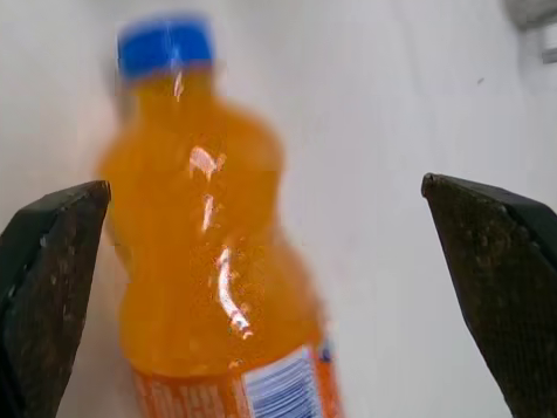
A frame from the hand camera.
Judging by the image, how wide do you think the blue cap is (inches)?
0.7 inches
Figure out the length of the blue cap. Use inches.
1.1 inches
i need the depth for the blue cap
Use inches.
5.4 inches
